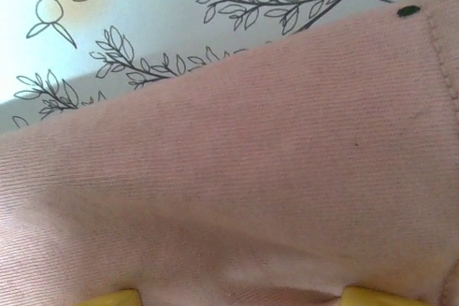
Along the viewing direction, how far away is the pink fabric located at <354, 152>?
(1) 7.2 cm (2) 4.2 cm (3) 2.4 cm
1
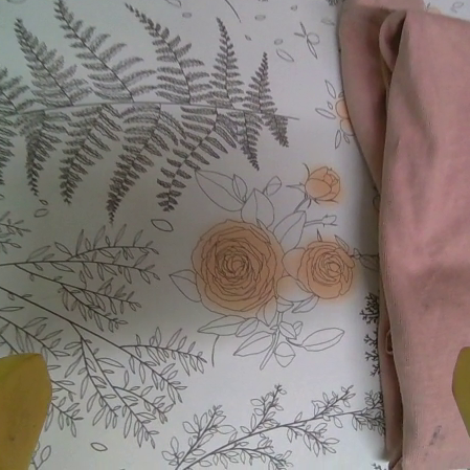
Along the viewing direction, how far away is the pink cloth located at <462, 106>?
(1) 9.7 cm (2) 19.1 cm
2
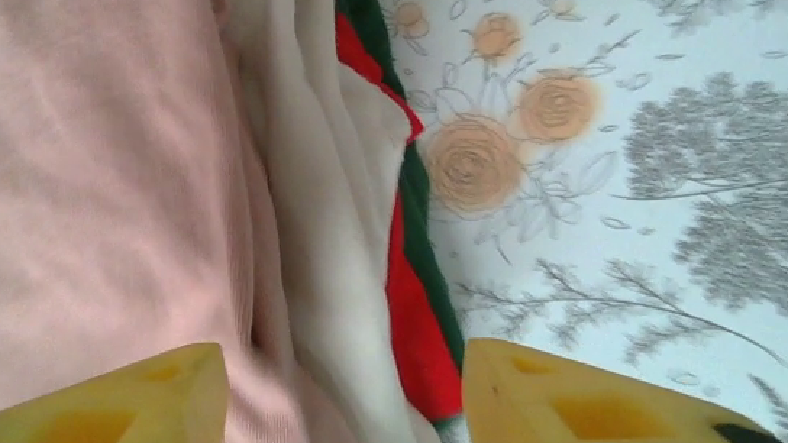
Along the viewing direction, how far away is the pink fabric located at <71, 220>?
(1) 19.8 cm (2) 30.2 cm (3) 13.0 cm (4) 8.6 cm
3
